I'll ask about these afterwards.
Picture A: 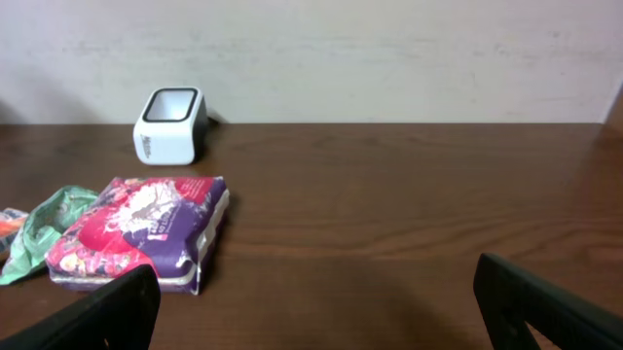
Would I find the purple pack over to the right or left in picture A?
Left.

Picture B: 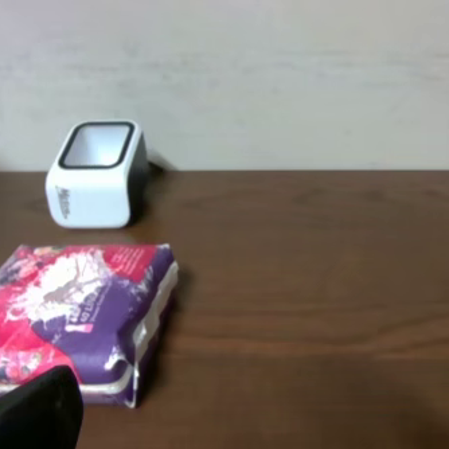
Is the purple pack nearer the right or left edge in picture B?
Left.

